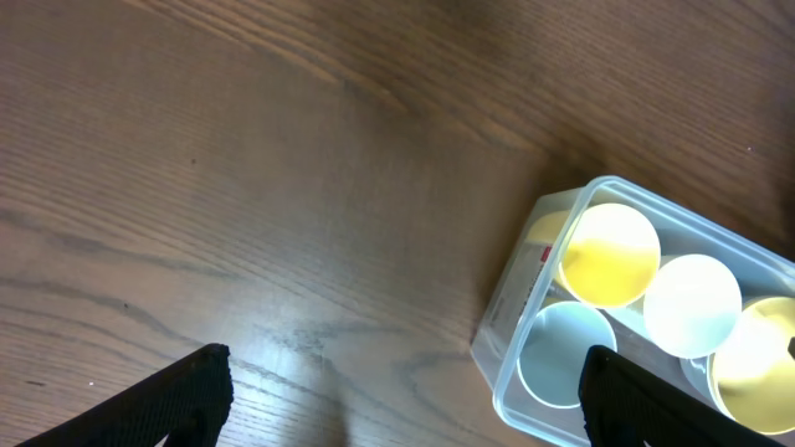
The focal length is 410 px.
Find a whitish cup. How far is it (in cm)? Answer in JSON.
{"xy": [569, 328], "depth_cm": 30.3}
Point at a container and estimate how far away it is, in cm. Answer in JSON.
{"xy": [691, 235], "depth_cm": 31.3}
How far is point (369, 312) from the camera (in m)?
0.354
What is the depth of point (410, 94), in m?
0.352
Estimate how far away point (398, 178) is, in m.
0.353
